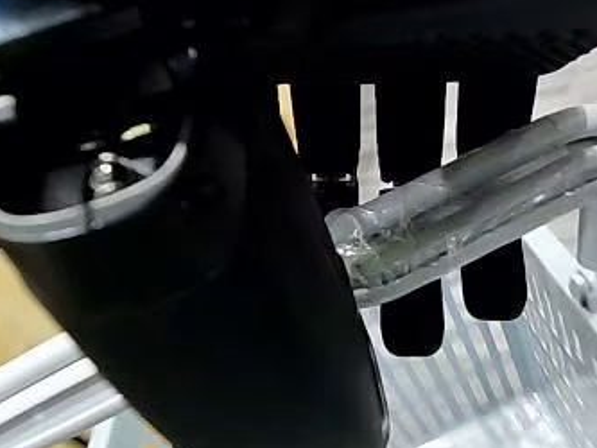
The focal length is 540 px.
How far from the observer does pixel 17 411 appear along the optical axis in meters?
0.13

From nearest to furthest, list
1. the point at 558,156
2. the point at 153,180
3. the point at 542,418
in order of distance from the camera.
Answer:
the point at 153,180 → the point at 558,156 → the point at 542,418

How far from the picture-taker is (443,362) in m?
0.37

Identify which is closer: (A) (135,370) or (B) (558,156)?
(A) (135,370)

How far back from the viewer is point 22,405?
0.422 feet

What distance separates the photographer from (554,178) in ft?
0.31

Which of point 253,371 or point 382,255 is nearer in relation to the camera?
point 253,371

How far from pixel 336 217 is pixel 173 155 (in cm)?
4.6

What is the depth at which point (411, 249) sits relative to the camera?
9.7 cm

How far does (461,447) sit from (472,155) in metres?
0.34

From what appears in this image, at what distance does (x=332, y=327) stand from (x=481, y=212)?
0.129 ft

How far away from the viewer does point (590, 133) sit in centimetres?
9.2

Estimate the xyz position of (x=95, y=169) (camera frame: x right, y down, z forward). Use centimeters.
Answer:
(-2.0, -0.5, 5.8)

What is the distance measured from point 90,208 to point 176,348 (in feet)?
0.06

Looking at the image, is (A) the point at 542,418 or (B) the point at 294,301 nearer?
(B) the point at 294,301

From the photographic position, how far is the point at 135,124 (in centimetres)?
6.0

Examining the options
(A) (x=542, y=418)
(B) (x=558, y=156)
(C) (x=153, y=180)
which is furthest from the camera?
(A) (x=542, y=418)

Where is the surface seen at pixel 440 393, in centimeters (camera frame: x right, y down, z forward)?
(10.2, 12.3, 37.7)

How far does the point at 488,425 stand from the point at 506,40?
36.4 centimetres

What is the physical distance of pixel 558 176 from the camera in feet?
0.31

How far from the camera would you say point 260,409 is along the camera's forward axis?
0.07m

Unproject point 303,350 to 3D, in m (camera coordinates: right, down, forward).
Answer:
(0.001, 0.017, 0.071)
